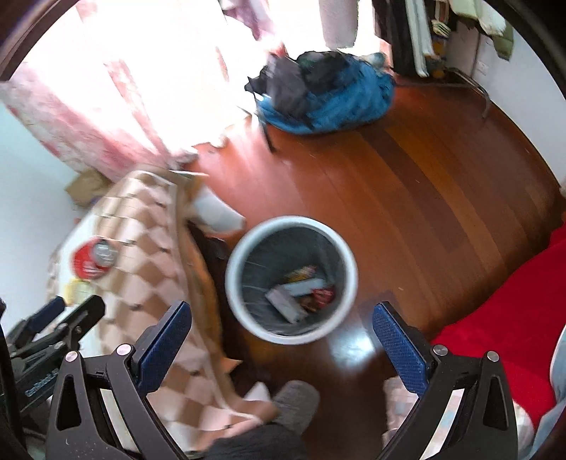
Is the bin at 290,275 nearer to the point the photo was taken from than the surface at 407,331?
No
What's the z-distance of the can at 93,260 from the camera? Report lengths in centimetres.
Roughly 26.8 cm
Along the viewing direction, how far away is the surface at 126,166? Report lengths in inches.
Roughly 31.5 in
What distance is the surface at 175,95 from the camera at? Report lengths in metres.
Roughly 0.707 m
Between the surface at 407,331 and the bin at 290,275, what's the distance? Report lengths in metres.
Roughly 0.530 m
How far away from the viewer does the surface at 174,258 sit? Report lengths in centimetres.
Roughly 40.8 cm
